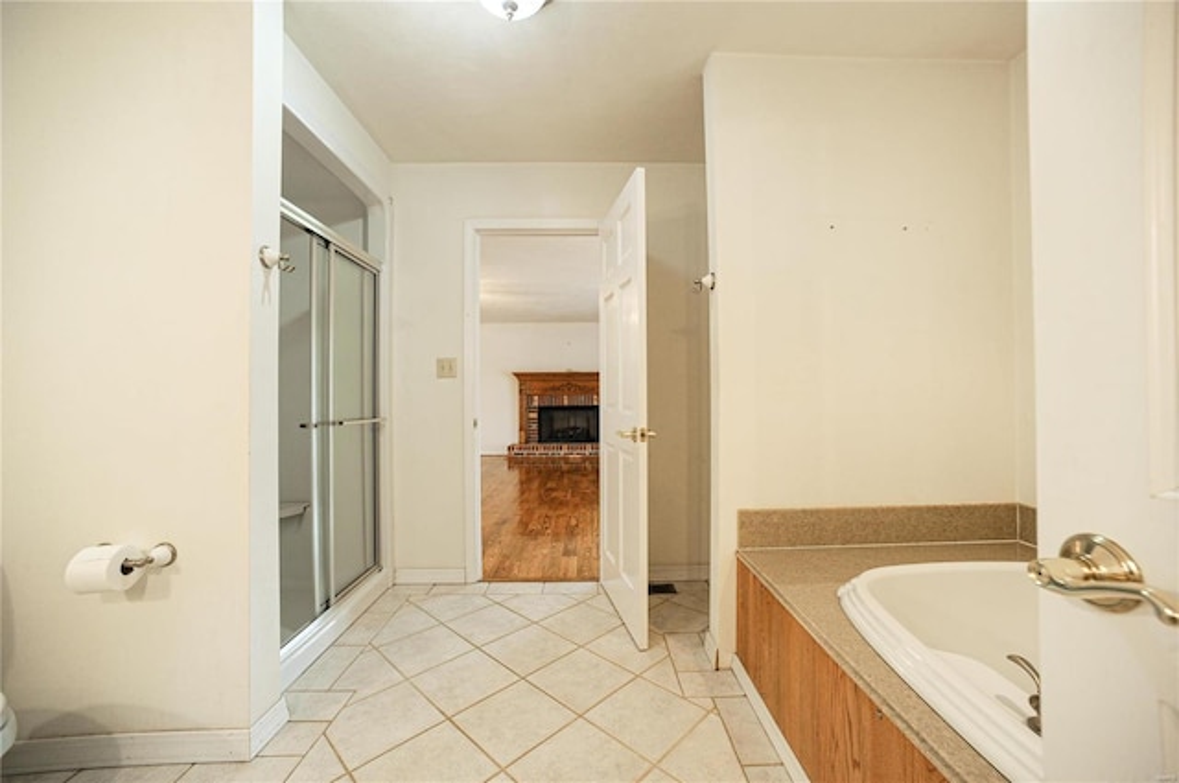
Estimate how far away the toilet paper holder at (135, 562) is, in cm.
120.7
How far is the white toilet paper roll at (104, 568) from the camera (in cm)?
112.6
